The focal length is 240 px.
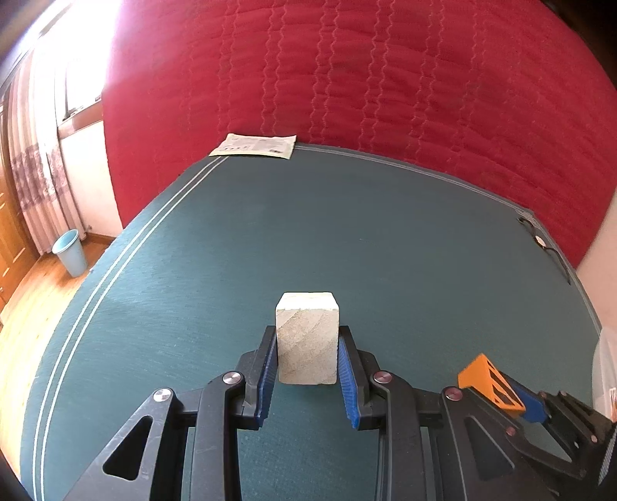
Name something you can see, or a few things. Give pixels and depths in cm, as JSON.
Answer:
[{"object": "pale block", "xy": [307, 337], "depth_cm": 11.1}, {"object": "leaflet", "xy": [256, 145], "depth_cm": 38.8}, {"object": "bench", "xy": [347, 239], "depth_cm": 23.4}]

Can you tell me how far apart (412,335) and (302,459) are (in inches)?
4.60

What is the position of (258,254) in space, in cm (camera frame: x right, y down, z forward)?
(-4.5, -1.5, 20.7)

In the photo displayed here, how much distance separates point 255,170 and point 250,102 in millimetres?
200

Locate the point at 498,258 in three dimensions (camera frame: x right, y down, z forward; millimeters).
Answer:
(256, -17, 249)

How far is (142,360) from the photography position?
0.125m

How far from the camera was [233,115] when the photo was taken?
0.403 m

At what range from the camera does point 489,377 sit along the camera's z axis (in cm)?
10.4

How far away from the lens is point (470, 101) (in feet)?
1.013

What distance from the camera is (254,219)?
0.243 metres

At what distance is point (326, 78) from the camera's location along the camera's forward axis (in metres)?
0.341

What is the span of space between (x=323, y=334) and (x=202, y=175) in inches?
12.24

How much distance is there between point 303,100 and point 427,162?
285 mm

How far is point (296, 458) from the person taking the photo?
0.101 metres

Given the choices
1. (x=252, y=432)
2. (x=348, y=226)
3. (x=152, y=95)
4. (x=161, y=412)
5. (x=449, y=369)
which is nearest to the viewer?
(x=161, y=412)

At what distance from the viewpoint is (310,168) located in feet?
1.146

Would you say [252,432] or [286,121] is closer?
[252,432]

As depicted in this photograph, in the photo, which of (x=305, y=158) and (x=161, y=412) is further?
(x=305, y=158)
